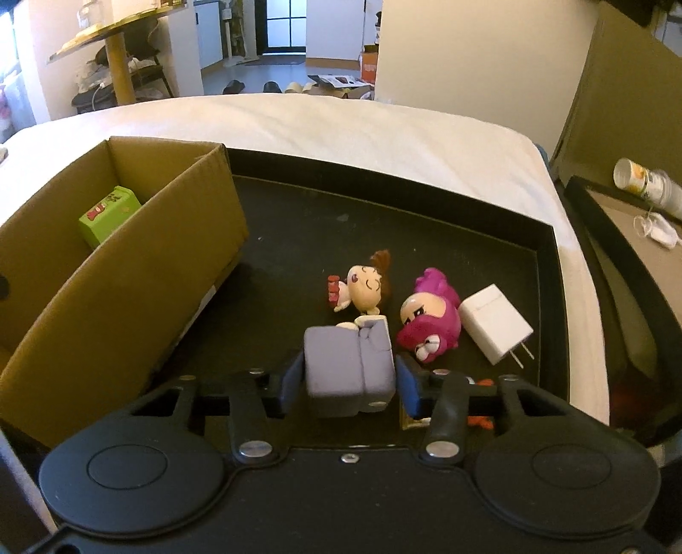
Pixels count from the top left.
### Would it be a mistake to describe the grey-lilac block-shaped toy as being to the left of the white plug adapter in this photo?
no

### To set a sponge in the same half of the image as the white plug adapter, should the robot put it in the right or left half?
right

